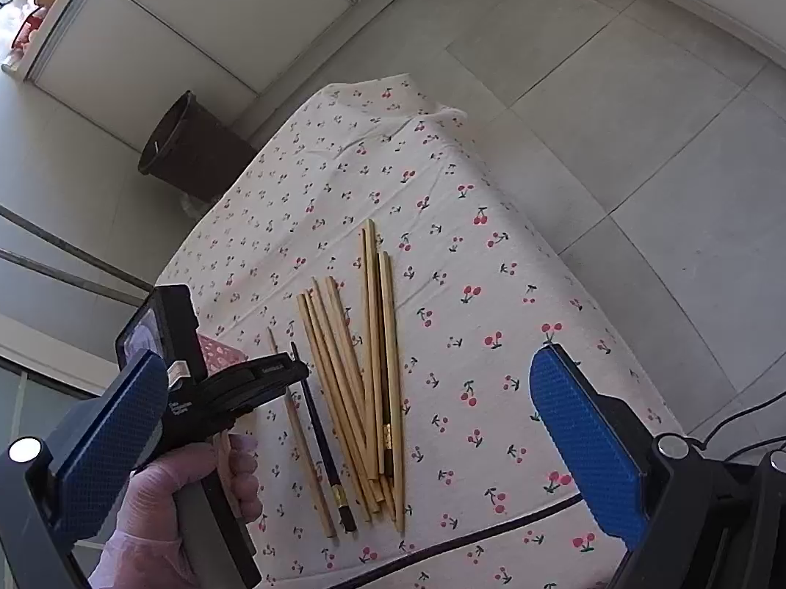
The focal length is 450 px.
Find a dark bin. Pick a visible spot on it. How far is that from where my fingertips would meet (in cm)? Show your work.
Where the fingertips would meet: pixel (353, 353), depth ~ 12.9 cm
Dark bin: pixel (192, 148), depth ~ 110.8 cm
Ahead = object depth - fingertip depth = 110.8 - 12.9 = 97.9 cm
Right of the fingertips ~ -40.5 cm
Down from the fingertips ~ -24.1 cm
Distance = sqrt(ahead**2 + right**2 + down**2) = sqrt(97.9**2 + (-40.5)**2 + (-24.1)**2) = 108.7 cm
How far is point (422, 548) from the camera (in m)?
0.25
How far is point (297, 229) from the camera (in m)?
0.52
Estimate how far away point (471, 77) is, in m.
0.86
